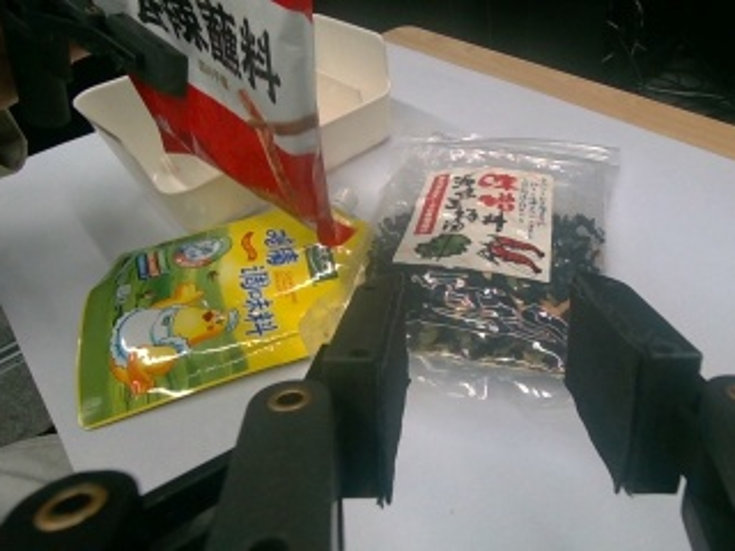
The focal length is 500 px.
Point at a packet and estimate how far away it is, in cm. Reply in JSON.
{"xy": [217, 304], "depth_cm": 32.3}
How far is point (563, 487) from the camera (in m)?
0.244
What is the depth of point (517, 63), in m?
0.632
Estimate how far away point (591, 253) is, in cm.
32.9
